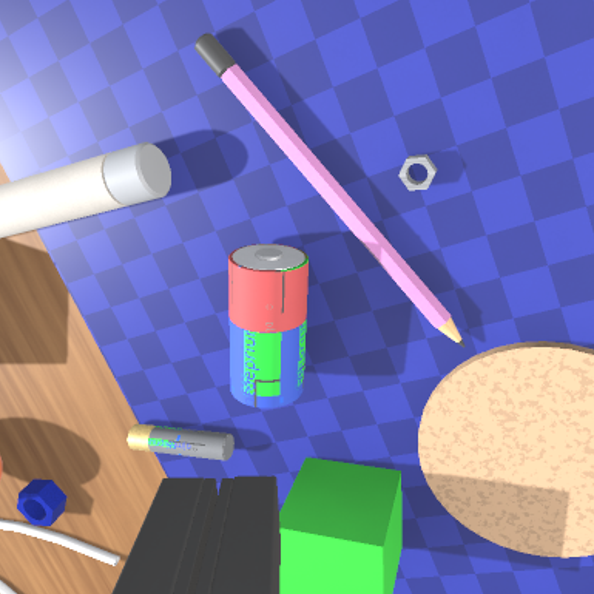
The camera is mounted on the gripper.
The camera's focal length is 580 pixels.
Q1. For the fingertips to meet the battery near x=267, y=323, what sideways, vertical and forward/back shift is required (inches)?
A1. Move the gripper 0.1 in to the right, 0.4 in up and 2.8 in forward.

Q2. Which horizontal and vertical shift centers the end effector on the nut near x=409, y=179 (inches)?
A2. Go 1.9 in to the right and 2.1 in up.

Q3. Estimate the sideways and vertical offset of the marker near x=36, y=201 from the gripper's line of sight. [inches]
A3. Translate 3.1 in to the left and 1.6 in up.

